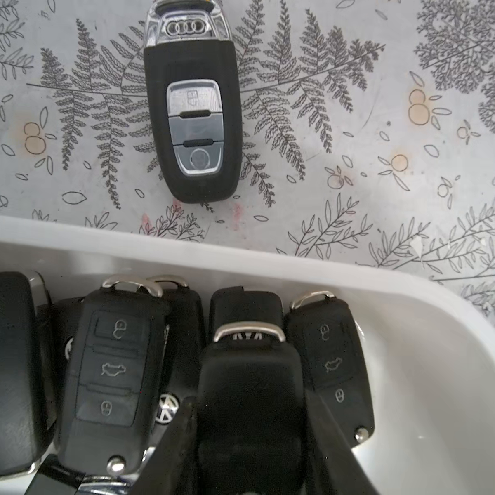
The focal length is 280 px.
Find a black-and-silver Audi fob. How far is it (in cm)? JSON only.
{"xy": [189, 52], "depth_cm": 11.3}
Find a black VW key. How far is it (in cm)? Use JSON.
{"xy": [321, 324], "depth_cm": 12.2}
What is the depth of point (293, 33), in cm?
13.1
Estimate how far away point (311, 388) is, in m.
0.12
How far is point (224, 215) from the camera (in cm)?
13.4
